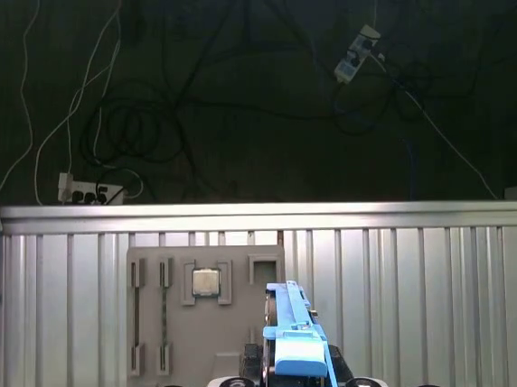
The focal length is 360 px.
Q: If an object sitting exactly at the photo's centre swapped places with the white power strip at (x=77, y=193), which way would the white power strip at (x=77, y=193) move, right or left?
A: right
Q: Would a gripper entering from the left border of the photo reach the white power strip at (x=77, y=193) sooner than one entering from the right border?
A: yes
